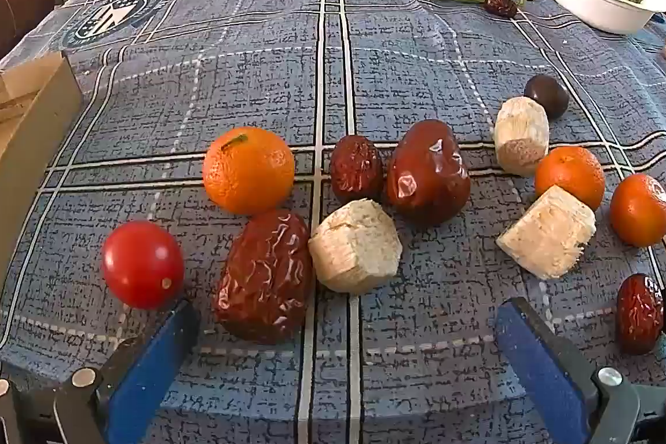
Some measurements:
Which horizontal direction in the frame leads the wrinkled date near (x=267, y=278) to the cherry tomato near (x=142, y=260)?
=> left
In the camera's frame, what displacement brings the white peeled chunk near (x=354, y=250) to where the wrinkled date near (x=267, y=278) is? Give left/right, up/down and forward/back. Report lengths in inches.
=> left by 1.0 inches; down by 0.3 inches; back by 0.2 inches
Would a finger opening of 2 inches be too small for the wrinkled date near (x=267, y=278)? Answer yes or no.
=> no
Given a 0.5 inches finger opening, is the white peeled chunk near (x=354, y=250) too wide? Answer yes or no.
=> yes
